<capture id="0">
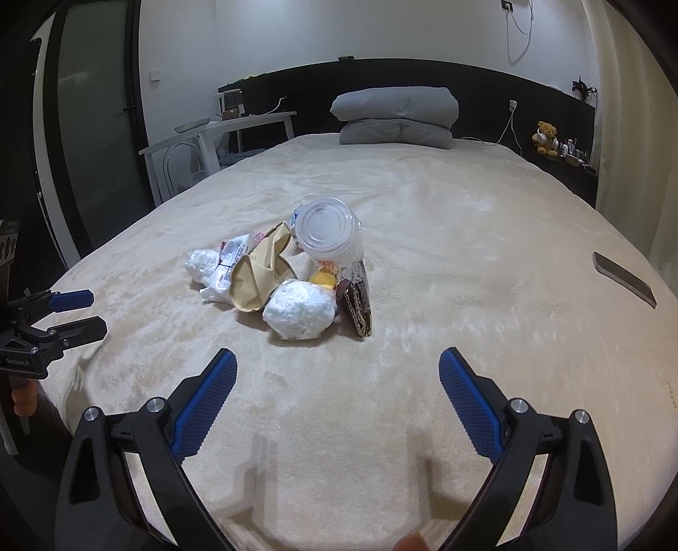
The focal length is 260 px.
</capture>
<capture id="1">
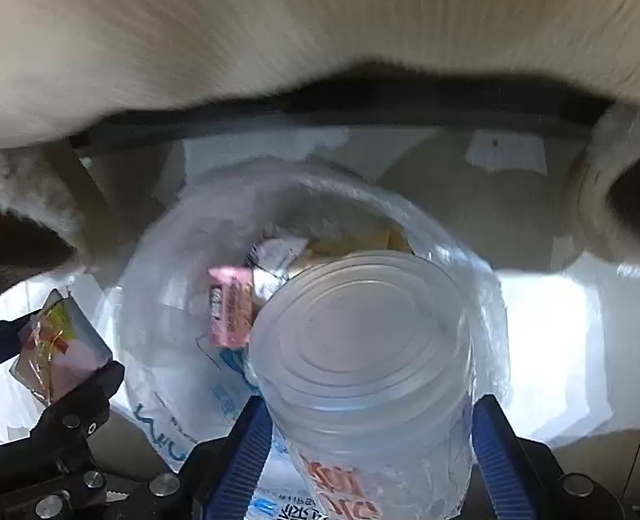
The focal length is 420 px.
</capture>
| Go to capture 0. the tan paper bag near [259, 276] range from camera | 216 mm |
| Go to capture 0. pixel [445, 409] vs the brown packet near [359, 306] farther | The brown packet near [359, 306] |
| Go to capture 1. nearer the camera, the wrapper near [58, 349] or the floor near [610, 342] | The wrapper |
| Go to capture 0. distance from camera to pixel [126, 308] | 268 mm |
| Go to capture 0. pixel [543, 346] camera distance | 184 mm |
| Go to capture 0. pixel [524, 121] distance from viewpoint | 1169 mm |
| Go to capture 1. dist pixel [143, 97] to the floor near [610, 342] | 407 mm |
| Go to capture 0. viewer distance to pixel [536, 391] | 151 mm |
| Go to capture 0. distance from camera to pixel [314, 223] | 251 mm |
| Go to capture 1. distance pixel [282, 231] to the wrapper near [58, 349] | 211 mm |
